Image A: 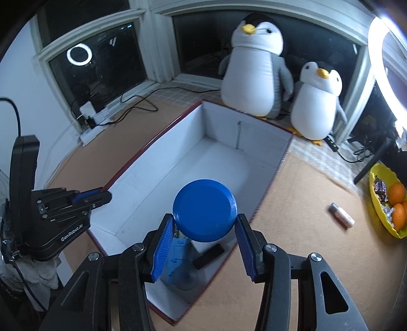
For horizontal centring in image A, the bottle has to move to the left.
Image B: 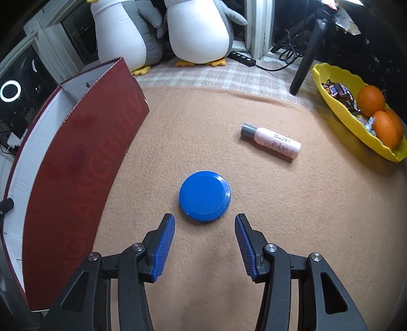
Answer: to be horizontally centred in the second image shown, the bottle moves left.
